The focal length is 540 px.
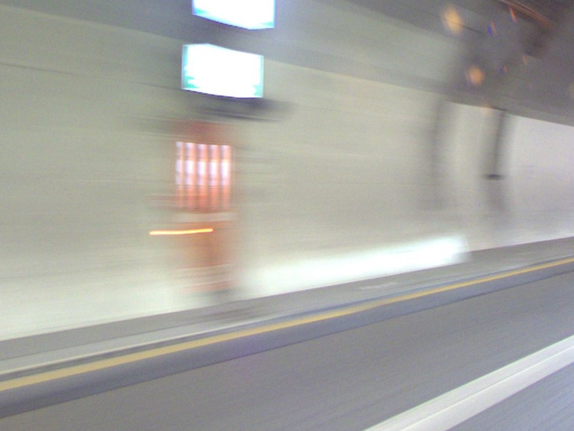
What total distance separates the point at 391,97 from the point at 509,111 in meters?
4.89

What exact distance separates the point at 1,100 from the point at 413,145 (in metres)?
6.67

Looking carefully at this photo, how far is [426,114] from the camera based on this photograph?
9.57 m

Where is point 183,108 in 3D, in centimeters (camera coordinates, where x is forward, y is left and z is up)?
(629, 123, 121)

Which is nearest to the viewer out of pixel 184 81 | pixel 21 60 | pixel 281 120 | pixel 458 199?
pixel 21 60

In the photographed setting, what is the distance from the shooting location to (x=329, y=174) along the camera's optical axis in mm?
8055

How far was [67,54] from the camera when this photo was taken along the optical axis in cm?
525

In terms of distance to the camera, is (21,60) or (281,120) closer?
(21,60)

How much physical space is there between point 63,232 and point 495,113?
10.0 m

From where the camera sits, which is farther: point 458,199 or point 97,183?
point 458,199

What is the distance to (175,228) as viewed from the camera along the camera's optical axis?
623cm

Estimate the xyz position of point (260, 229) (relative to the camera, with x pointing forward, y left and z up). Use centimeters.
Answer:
(705, 35, -17)

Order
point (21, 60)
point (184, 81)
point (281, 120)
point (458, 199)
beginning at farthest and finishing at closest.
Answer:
point (458, 199)
point (281, 120)
point (184, 81)
point (21, 60)

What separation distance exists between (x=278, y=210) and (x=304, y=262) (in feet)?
2.56

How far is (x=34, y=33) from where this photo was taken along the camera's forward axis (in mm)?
5004

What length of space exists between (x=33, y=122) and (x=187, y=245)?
2109 millimetres

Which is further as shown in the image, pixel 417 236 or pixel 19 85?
pixel 417 236

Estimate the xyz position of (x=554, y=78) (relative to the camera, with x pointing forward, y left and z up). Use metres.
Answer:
(13.34, -6.49, 3.22)

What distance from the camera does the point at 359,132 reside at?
8.48 metres

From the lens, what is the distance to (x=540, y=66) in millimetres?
12628

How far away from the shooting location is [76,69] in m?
5.36

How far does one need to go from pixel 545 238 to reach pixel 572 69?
4.08 metres

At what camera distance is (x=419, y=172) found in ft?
31.5
